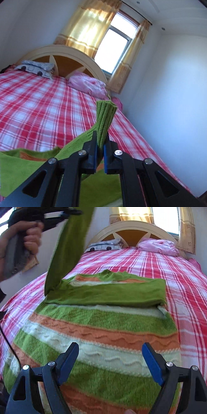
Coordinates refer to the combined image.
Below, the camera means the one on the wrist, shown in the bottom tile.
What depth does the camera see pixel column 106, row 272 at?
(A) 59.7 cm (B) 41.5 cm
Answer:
(B)
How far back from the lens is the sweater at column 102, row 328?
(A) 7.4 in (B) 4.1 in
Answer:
(A)
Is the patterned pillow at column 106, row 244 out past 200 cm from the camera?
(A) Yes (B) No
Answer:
(B)
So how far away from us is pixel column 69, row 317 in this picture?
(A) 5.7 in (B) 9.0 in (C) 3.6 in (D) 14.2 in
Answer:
(B)
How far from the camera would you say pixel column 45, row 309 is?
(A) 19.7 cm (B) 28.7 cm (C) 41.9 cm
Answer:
(B)
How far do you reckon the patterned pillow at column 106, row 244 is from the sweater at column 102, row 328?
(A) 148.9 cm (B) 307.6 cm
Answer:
(A)
